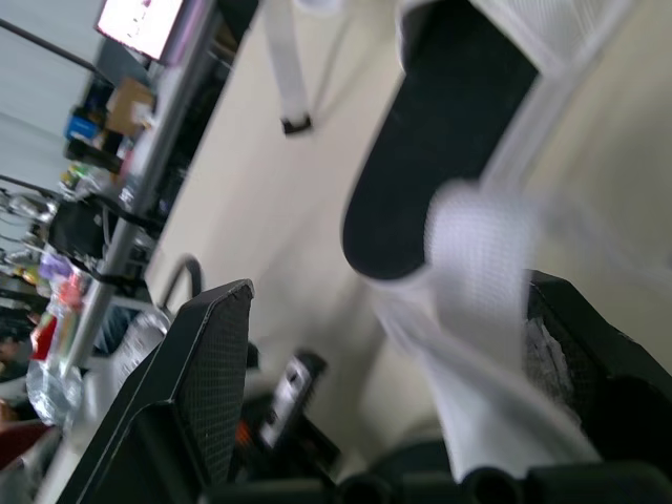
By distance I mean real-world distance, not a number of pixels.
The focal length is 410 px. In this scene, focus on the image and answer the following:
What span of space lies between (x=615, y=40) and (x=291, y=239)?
0.715ft

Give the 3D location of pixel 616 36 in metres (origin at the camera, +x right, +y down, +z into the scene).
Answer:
(0.106, -0.083, 0.154)

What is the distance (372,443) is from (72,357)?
1.164 meters

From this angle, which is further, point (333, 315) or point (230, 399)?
point (333, 315)

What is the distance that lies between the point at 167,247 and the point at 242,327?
509 mm

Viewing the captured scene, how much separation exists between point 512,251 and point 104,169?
1.382m

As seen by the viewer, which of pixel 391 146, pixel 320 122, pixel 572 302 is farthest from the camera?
pixel 320 122

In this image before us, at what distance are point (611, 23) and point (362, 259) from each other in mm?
135

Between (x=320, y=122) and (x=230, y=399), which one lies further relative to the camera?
(x=320, y=122)

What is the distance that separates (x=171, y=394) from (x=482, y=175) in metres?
0.141

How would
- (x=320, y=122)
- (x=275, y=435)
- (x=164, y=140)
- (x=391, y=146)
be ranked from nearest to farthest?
(x=275, y=435), (x=391, y=146), (x=320, y=122), (x=164, y=140)

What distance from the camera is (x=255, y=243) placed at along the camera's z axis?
349mm

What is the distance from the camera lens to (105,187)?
1162 mm

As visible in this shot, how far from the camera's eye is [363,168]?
214 millimetres

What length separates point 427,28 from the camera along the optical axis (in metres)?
0.204

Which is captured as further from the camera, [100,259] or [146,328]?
[100,259]

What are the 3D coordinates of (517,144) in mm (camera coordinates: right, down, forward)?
(71, -44, 164)

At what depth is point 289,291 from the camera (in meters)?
0.288

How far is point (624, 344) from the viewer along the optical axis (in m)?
0.065

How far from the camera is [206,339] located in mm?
72

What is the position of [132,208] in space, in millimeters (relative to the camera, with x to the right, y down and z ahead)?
(-527, -119, 1040)

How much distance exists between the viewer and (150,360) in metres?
0.070

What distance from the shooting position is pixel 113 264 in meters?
1.063
